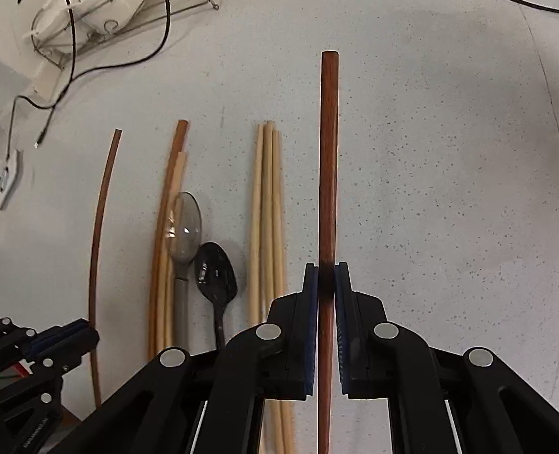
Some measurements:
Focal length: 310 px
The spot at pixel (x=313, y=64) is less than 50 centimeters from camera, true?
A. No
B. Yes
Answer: B
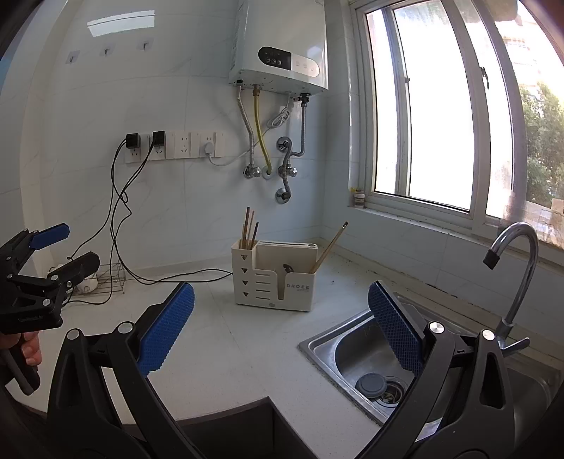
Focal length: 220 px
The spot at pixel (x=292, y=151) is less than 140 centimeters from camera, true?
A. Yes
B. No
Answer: A
